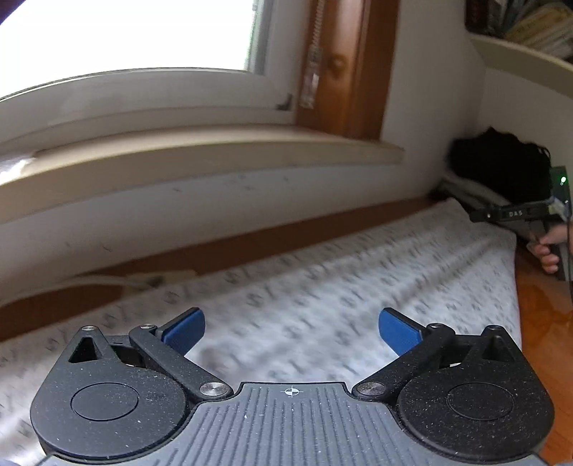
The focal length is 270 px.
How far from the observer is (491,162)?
1.650 feet

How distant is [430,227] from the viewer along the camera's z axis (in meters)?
0.38

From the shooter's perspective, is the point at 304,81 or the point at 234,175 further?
the point at 304,81

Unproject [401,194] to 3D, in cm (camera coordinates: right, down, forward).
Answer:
(20.3, -9.9, 48.2)

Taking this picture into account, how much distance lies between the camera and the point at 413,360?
0.229 feet

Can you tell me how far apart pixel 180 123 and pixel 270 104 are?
0.13m

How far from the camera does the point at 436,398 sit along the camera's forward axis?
5.1 centimetres

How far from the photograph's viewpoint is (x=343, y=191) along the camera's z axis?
1.210 feet

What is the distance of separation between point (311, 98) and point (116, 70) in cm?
24.8

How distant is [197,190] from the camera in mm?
236

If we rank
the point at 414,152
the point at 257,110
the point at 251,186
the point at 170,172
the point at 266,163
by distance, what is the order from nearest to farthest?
the point at 170,172, the point at 266,163, the point at 251,186, the point at 257,110, the point at 414,152

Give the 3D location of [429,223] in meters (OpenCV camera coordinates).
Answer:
(0.213, -0.037, 0.391)

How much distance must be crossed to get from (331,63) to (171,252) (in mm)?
298

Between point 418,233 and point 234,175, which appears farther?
point 418,233

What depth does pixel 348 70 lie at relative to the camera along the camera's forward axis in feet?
0.91

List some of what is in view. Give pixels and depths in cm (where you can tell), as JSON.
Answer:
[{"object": "white printed cloth", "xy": [322, 287], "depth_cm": 21.6}, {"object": "window sill", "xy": [179, 153]}, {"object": "wooden baseboard", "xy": [251, 247], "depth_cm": 27.1}]

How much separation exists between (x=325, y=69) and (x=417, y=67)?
0.18m

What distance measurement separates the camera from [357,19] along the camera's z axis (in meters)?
0.24
